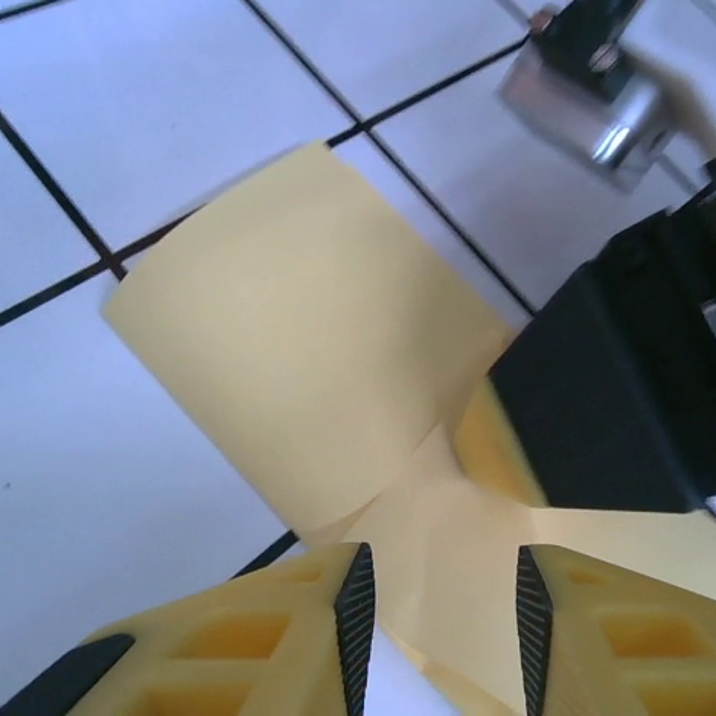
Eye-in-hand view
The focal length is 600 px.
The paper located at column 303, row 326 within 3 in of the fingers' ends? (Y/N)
N
